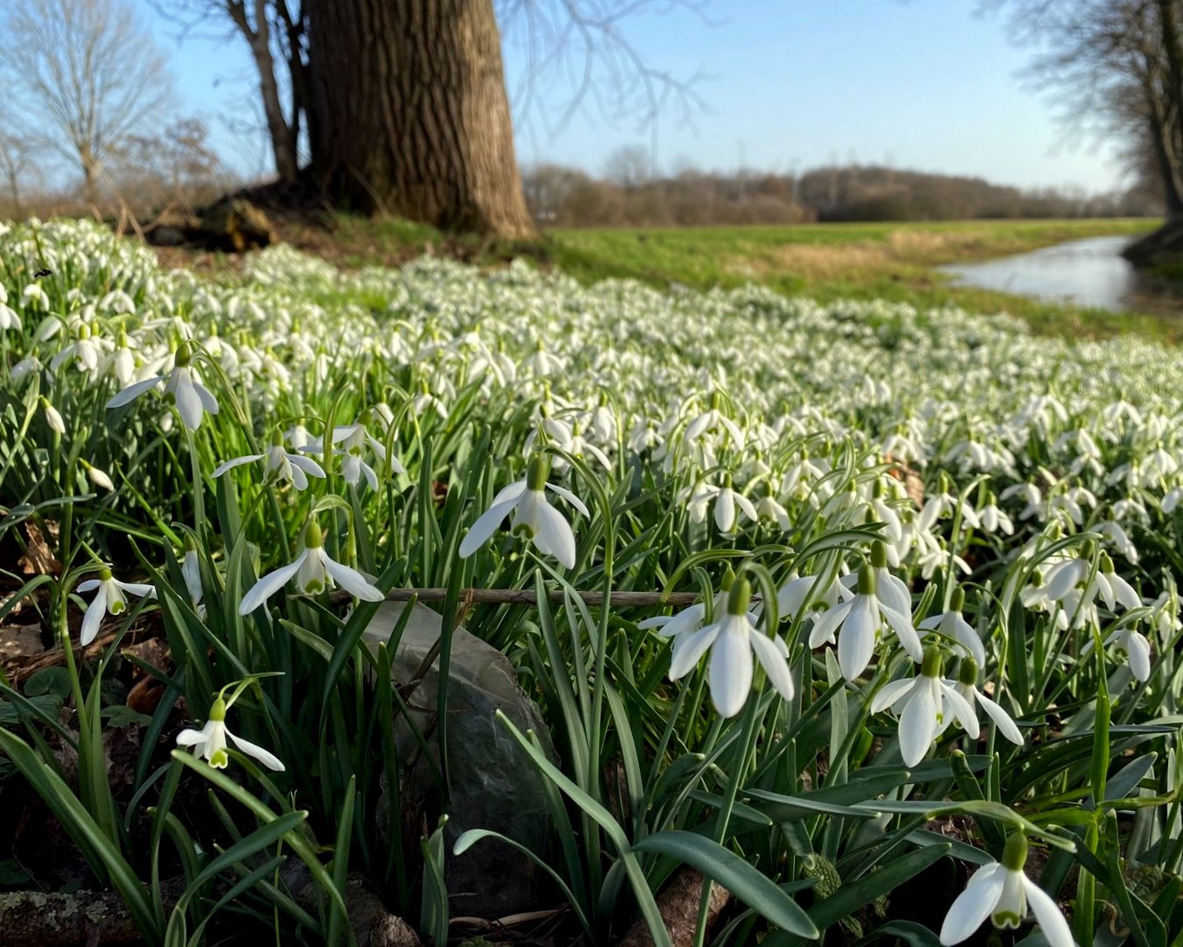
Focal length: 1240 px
Is the white snowdrop petal located at <730, 670> nearer the camera than the point at <860, 504>, or is it the reverse?
Answer: white snowdrop petal located at <730, 670>
Compared with the point at <1165, 679>, is the gray rock closer to the camera? Write 1 for yes and 0 for no.
Answer: 1
In this photo, does the thin twig lie less than 520 millimeters from the point the shot was taken from? Write 1 for yes and 0 for no.
Answer: 1
How far away does the drooping flower head located at <310, 575> sit from the point where this was shot? Answer in millimeters. Digits only.
Answer: 334
Please determine how far apart the white snowdrop petal located at <730, 670> and the gray rock located at <471, 764> are. Answer in millimeters. Digits only.
Answer: 116
Depth to the point at <273, 665>, please. Answer in millimeters. Digits only.
Answer: 376
Estimate how far from the lens the point at <454, 723> is. Answer in millimeters. Digits only.
Answer: 365
I'd like to know the distance between the point at <454, 723> and the drooping flower head located at <310, 575>. Answer in millimeters. Digits only.
Answer: 66
